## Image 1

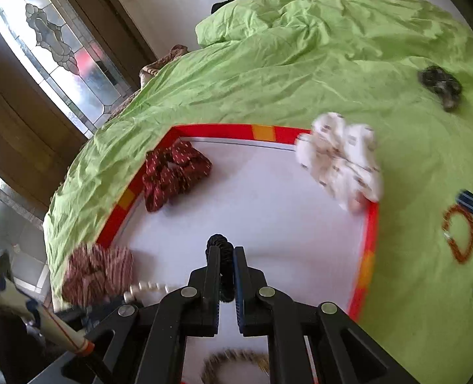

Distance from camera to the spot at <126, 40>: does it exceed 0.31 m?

yes

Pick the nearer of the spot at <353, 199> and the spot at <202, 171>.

spot at <353, 199>

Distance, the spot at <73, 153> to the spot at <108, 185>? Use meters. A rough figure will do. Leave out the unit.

0.70

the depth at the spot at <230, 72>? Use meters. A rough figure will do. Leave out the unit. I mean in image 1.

0.37

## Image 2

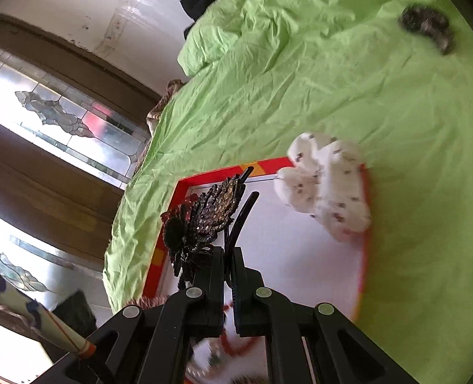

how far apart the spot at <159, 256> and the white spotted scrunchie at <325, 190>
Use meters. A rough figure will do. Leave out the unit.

0.25

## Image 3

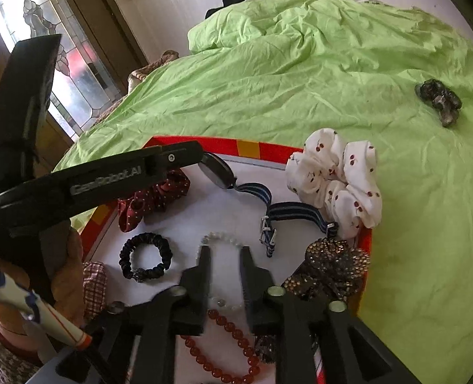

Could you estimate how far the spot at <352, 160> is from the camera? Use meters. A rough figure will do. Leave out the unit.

0.12

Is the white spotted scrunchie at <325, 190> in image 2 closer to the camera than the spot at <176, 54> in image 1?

yes

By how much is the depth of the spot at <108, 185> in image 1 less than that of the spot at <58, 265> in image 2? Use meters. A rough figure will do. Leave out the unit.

0.38

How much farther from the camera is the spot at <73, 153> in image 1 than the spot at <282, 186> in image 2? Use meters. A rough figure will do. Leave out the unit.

0.54

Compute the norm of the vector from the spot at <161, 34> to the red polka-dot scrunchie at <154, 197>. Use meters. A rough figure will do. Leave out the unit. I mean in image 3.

1.06

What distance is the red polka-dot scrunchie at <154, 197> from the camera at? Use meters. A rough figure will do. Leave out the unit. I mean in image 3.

0.19

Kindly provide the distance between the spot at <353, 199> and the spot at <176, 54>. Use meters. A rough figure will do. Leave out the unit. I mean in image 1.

0.74

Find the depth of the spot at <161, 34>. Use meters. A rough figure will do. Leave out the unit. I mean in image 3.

0.76

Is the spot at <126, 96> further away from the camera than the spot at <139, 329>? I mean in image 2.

yes

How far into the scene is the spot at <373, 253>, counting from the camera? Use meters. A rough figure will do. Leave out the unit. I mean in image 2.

0.13

